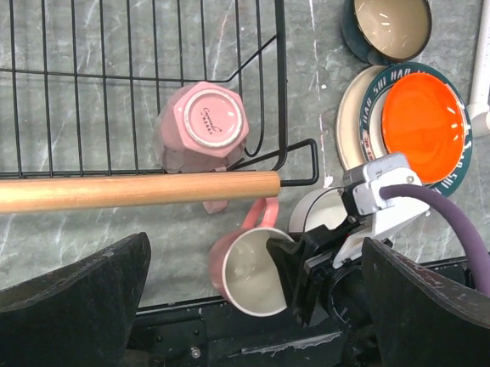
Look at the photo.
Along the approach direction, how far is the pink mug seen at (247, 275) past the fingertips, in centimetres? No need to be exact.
10 cm.
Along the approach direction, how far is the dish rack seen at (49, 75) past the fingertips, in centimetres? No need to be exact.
25 cm.
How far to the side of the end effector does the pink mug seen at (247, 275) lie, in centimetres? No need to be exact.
Left: 2 cm.
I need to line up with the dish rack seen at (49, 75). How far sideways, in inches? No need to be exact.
Left: 9 in.
